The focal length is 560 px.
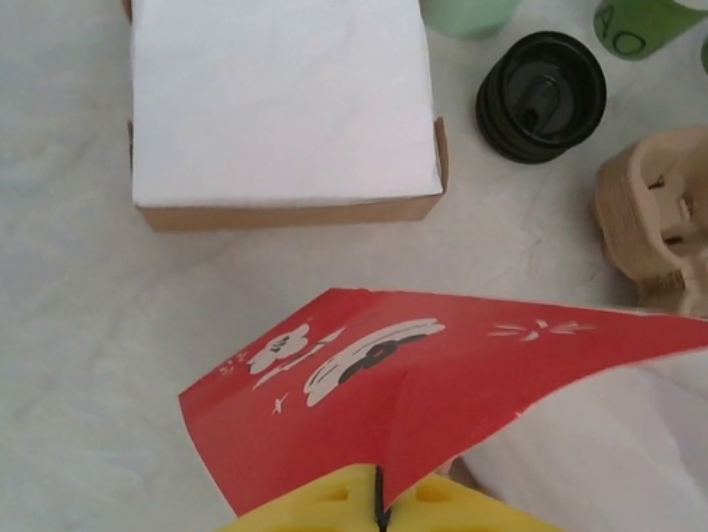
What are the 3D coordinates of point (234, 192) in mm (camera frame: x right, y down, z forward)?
(-76, -47, 359)

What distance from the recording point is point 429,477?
0.262 feet

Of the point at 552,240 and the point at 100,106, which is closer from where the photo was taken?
the point at 100,106

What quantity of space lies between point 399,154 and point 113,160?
0.688 feet

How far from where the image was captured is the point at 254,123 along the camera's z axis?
37.1cm

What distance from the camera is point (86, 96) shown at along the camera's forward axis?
1.384ft

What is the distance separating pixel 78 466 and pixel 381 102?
318 mm

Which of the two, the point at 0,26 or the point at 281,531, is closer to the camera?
the point at 281,531

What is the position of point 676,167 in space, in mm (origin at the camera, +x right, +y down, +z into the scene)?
(245, -75, 411)

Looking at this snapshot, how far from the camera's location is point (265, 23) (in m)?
0.39

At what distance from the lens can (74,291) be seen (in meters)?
0.39

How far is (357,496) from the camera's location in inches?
3.01

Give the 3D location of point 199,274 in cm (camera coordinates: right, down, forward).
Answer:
(-11.1, 0.6, 40.5)

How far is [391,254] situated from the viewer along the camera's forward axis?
429 millimetres

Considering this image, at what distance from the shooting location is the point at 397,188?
378 millimetres

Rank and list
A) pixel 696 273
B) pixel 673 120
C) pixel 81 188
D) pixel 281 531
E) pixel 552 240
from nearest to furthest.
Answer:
pixel 281 531 < pixel 696 273 < pixel 81 188 < pixel 552 240 < pixel 673 120

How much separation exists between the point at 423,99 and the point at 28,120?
0.936ft

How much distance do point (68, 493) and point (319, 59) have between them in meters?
0.33

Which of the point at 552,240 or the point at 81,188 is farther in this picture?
the point at 552,240

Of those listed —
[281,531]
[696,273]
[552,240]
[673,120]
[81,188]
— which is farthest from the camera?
[673,120]

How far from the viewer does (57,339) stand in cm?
38.2

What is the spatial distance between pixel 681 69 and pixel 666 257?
24.9 cm

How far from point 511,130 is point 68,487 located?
39.5 centimetres
